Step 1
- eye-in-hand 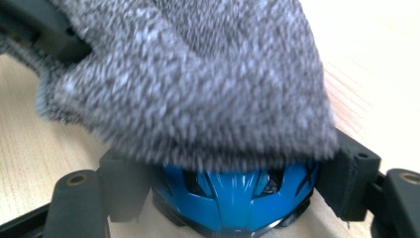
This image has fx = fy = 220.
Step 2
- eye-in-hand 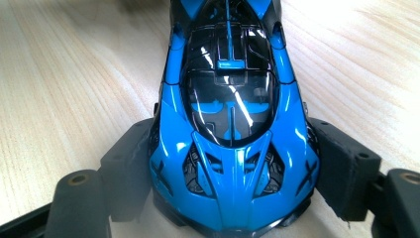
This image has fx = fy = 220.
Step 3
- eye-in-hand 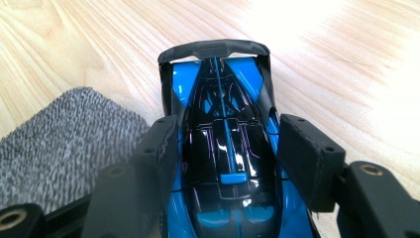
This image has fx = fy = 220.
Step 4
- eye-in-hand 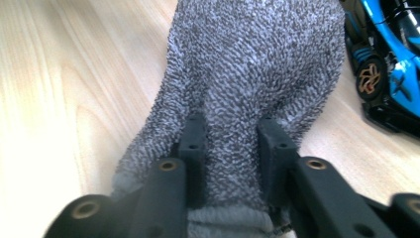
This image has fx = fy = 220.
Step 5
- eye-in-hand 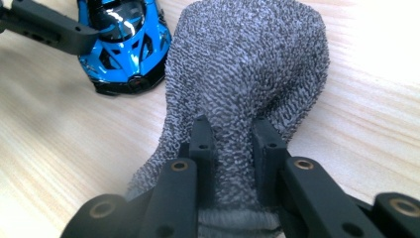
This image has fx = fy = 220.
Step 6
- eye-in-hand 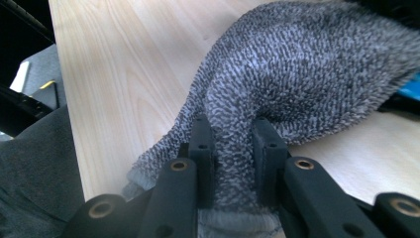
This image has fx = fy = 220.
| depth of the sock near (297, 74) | 0.090 metres |
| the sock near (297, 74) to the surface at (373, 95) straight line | 0.034 metres |
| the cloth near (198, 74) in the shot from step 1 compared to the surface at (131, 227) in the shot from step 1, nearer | The cloth near (198, 74) in the shot from step 1 |
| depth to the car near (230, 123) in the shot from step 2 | 0.082 metres |
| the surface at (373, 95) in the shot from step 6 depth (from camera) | 0.091 metres |
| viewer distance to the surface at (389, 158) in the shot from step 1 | 0.105 metres |
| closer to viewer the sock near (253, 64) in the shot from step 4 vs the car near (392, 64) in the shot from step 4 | The sock |
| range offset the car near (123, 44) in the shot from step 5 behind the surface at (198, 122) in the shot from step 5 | 0.055 metres |
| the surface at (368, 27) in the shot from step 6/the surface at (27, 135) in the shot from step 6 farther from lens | The surface at (27, 135) in the shot from step 6 |
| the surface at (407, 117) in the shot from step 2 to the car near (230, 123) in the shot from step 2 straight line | 0.106 metres |
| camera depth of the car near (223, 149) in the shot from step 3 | 0.086 metres |
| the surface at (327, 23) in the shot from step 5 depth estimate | 0.164 metres |
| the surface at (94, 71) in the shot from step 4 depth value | 0.146 metres |
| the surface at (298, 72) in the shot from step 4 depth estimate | 0.090 metres |
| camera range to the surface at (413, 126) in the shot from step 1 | 0.114 metres |
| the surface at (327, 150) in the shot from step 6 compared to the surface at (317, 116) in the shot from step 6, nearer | The surface at (317, 116) in the shot from step 6 |
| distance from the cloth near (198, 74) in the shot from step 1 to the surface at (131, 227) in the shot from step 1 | 0.073 metres |
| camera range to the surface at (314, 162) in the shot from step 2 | 0.071 metres |
